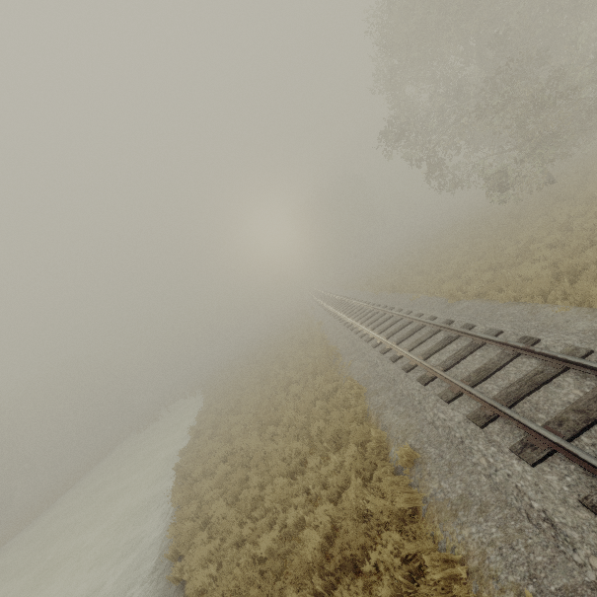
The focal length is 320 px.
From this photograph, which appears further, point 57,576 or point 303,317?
point 303,317

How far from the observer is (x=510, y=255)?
1413 centimetres

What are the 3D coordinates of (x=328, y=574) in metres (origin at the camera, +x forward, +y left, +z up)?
(5.67, -0.54, -5.02)

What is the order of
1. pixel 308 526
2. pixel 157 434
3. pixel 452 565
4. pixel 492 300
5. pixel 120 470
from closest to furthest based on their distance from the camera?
pixel 452 565, pixel 308 526, pixel 492 300, pixel 120 470, pixel 157 434

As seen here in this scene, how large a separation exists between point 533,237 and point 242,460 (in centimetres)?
1583

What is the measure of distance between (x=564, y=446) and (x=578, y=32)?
24387mm

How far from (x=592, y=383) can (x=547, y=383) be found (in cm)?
67

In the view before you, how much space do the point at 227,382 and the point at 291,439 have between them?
68.8 feet

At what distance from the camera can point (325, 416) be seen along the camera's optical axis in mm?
11027

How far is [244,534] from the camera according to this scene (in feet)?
24.9

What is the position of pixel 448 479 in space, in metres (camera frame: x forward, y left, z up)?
(5.42, -2.60, -3.13)

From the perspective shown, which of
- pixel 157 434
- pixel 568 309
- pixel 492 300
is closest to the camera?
pixel 568 309

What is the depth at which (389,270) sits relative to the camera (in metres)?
30.4

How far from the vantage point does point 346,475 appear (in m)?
7.63

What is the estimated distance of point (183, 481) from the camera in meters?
13.9

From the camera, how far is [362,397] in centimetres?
1004

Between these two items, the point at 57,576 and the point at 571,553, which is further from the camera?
the point at 57,576

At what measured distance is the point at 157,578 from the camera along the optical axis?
9281mm

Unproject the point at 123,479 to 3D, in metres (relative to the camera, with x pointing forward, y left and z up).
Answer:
(25.18, 13.95, -14.46)

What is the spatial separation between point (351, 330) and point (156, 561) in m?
12.8

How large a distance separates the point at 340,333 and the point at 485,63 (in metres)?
19.1

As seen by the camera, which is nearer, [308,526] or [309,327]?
[308,526]
